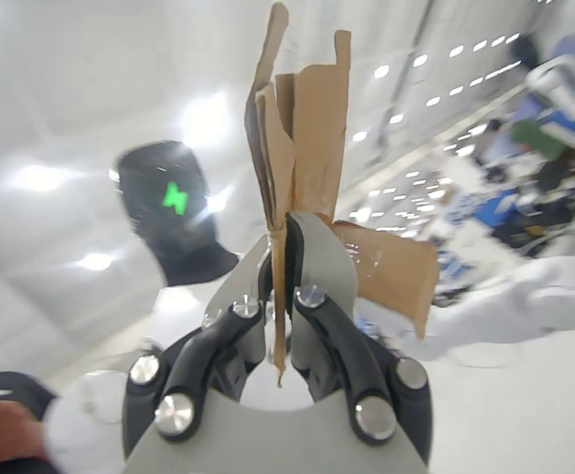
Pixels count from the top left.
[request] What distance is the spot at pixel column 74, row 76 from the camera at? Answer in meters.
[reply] about 2.14 m
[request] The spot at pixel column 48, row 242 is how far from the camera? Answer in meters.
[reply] about 2.66 m
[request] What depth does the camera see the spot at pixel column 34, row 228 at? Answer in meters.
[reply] about 2.51 m
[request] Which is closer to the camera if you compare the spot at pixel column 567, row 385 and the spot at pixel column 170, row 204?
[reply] the spot at pixel column 170, row 204
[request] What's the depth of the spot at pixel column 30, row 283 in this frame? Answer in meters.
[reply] about 2.73 m
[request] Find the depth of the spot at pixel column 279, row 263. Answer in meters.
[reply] about 0.10 m
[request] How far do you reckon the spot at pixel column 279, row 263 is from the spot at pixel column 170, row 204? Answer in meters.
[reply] about 0.40 m
